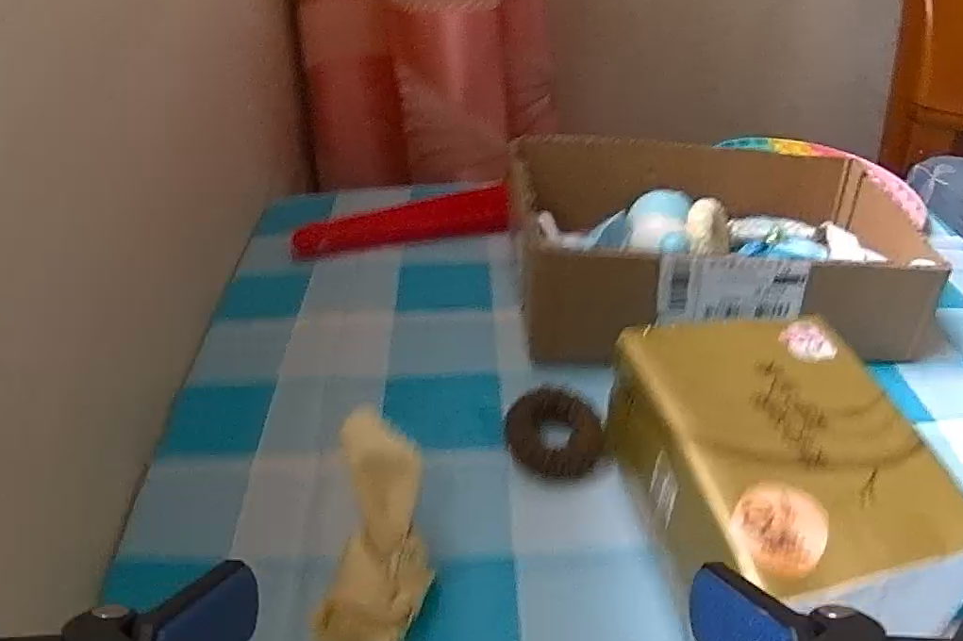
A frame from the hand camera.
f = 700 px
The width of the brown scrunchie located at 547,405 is 45 millimetres.
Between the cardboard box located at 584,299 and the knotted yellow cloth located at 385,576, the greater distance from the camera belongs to the cardboard box.
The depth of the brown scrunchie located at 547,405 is 303 millimetres.
